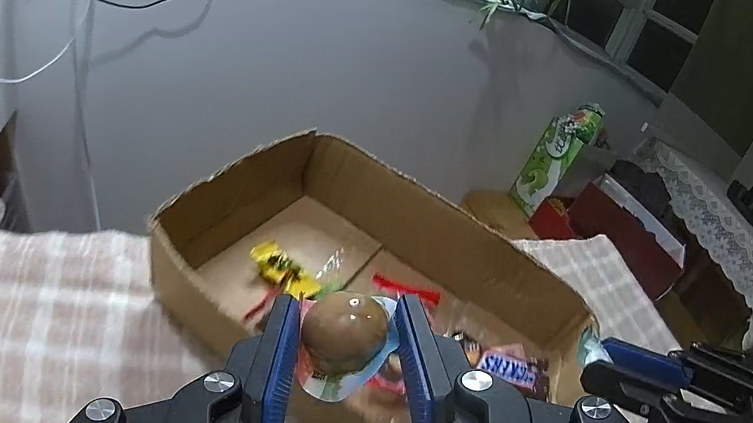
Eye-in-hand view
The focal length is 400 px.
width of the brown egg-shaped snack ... 0.9 inches
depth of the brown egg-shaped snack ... 4.4 inches
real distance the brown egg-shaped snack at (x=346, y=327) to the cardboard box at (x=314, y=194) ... 9.0 inches
